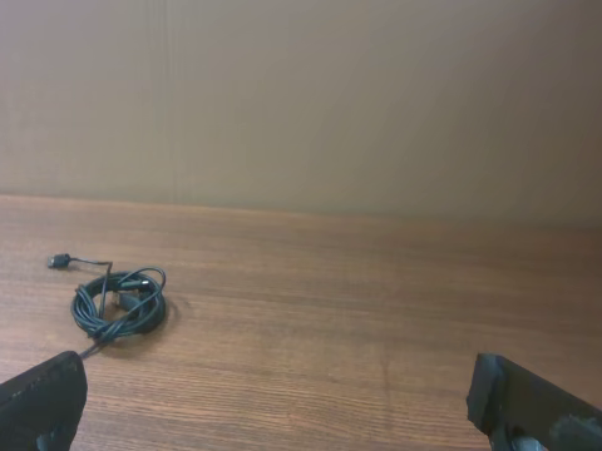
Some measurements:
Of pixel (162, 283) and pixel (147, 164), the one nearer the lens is pixel (162, 283).
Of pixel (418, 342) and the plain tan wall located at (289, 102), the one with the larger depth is the plain tan wall located at (289, 102).
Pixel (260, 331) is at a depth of 38.1 centimeters.
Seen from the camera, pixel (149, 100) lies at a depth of 58.1 centimeters.
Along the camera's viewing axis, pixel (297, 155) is 60.8 centimeters out.
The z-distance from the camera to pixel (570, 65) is 54.0 centimeters.
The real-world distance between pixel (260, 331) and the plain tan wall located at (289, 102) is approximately 33.7 centimeters.
